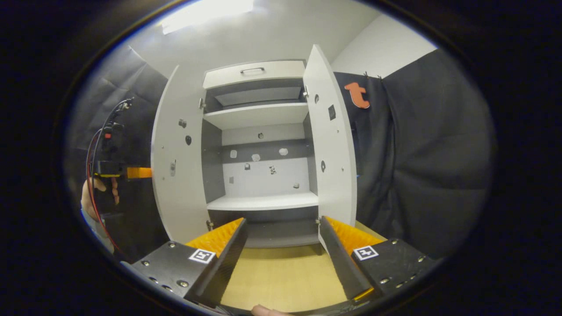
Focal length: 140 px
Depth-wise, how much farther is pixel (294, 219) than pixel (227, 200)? 16.7 centimetres
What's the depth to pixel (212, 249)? 7.8 centimetres
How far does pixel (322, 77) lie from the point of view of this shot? 33.5 centimetres
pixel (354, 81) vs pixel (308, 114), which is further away pixel (354, 81)
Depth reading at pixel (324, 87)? 34.4 centimetres
